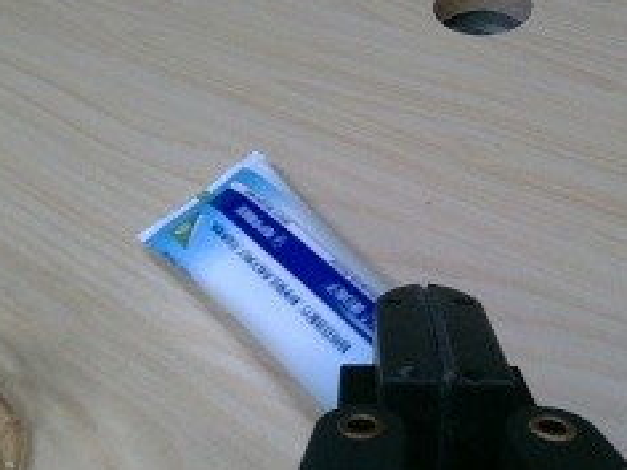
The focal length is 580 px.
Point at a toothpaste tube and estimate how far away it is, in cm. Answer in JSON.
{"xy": [251, 242], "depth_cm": 19.6}
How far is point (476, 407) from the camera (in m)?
0.078
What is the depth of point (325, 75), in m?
0.271
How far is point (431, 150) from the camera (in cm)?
24.0
